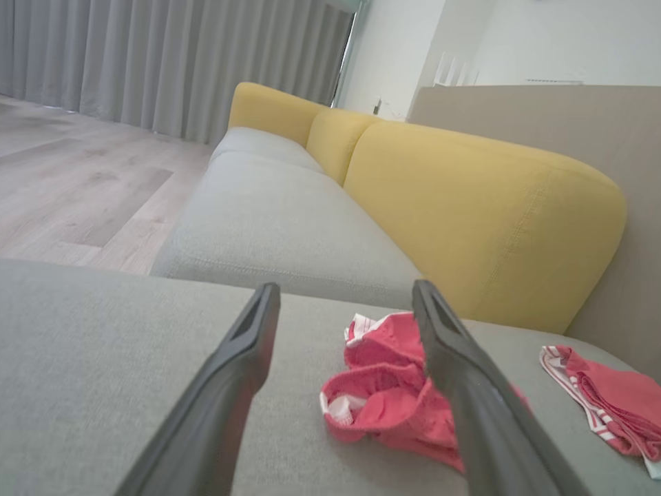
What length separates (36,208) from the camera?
4.162 feet

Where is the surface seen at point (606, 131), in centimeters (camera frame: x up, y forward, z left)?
(29.0, 79.8, -68.4)

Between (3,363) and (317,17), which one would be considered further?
(317,17)

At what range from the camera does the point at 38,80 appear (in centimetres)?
304.6

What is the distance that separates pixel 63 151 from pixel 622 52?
2.70 m

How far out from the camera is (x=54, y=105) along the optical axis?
10.299 feet

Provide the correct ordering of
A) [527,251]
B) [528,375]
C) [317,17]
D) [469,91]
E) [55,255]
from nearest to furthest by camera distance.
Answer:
1. [528,375]
2. [527,251]
3. [55,255]
4. [469,91]
5. [317,17]

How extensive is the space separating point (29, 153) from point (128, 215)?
0.93 metres

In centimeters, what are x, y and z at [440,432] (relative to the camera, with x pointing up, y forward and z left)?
(-12.8, 22.3, -7.6)

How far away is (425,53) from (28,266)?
194.8cm

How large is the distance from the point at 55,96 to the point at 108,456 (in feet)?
13.30

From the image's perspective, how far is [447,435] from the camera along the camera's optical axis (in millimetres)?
225

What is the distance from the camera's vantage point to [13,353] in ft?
0.84

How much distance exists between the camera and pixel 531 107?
105.2cm

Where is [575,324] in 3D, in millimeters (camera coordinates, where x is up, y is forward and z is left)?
(-184, 774, -595)

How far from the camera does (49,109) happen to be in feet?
9.74

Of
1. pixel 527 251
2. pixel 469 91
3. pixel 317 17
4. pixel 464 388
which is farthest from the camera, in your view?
pixel 317 17

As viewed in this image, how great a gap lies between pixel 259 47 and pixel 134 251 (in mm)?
2922

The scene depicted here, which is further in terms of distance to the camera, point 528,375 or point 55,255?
point 55,255

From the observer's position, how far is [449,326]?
8.5 cm

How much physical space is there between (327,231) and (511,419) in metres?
0.71

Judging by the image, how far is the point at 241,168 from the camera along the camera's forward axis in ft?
3.81

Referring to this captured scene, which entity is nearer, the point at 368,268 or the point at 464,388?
the point at 464,388
